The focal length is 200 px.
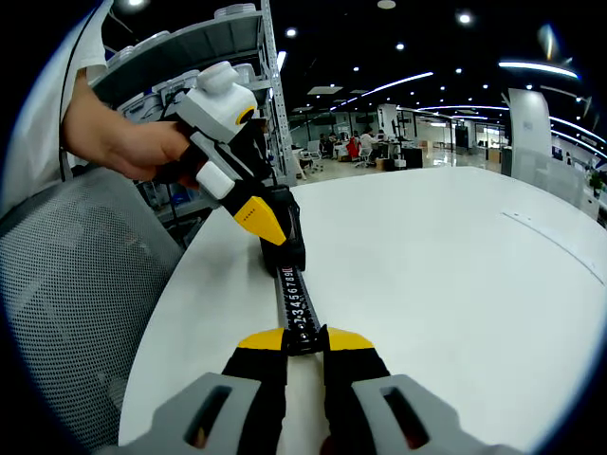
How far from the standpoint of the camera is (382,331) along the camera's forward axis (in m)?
0.127

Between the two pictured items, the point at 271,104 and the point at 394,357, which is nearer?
the point at 394,357

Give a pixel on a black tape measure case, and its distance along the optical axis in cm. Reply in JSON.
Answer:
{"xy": [296, 254], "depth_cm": 19.4}

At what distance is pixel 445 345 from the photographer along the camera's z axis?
0.326 ft

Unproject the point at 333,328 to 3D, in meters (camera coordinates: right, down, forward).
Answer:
(0.014, 0.052, 0.102)

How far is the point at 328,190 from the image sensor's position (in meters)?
0.495

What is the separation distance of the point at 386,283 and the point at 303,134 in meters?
6.099

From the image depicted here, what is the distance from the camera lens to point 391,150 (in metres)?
3.983

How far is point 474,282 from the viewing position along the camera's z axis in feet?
0.463

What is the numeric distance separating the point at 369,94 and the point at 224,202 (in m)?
6.622

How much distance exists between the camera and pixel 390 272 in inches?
7.26

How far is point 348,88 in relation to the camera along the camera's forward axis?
4546mm

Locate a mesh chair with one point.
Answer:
[66, 314]

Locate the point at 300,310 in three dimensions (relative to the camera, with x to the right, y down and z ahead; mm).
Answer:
(-5, 53, 132)

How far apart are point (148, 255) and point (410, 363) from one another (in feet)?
1.060

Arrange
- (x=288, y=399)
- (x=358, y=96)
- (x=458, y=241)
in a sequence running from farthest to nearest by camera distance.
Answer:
(x=358, y=96) → (x=458, y=241) → (x=288, y=399)

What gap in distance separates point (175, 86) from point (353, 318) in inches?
54.05

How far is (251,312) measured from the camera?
0.164 m

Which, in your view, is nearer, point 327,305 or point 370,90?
point 327,305
